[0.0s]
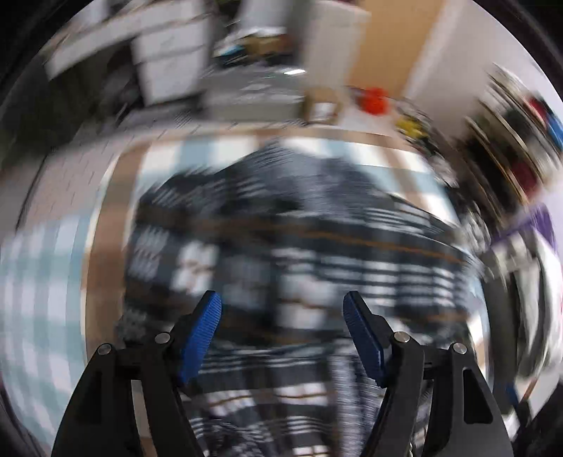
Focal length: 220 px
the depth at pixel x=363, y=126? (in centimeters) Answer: Approximately 120.3 centimetres
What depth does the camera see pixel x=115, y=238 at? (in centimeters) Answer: Approximately 27.3 centimetres
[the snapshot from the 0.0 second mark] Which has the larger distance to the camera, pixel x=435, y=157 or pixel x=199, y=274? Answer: Pixel x=435, y=157
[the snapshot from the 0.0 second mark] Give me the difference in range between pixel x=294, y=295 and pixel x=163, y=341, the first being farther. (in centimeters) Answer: Approximately 16.4 centimetres
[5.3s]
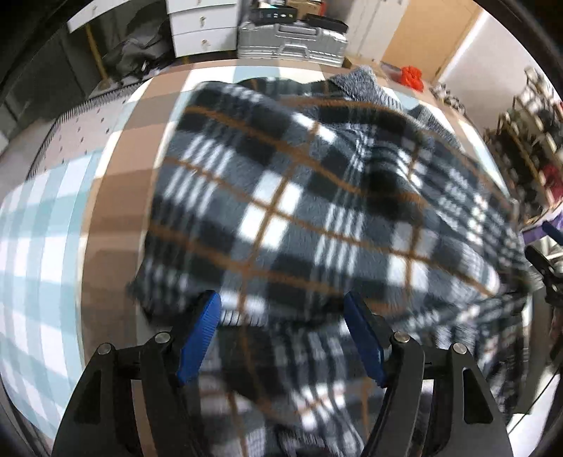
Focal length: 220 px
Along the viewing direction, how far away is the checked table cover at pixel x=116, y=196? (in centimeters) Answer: Approximately 15.2 centimetres
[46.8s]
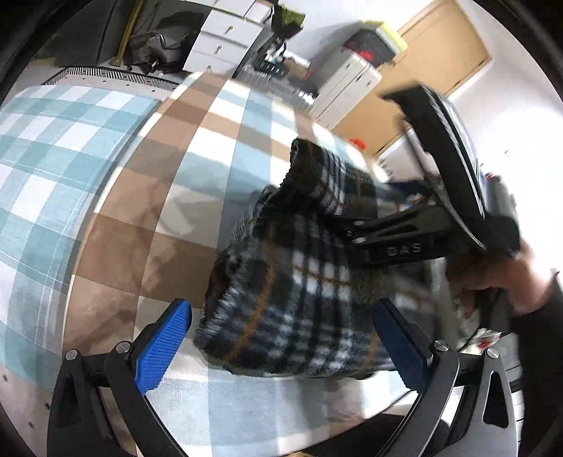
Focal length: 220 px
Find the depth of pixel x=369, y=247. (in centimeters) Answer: Approximately 14.2 centimetres
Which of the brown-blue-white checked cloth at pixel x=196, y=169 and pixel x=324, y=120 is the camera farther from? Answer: Pixel x=324, y=120
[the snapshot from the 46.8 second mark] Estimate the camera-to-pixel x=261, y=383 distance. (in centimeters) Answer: Approximately 16.5 centimetres
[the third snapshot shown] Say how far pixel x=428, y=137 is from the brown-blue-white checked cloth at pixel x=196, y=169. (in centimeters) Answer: Approximately 23.8 centimetres
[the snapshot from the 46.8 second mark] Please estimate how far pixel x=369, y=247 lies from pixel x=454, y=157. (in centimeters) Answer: Approximately 8.5 centimetres
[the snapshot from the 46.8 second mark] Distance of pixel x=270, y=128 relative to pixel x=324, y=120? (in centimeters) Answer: Approximately 114.7 centimetres
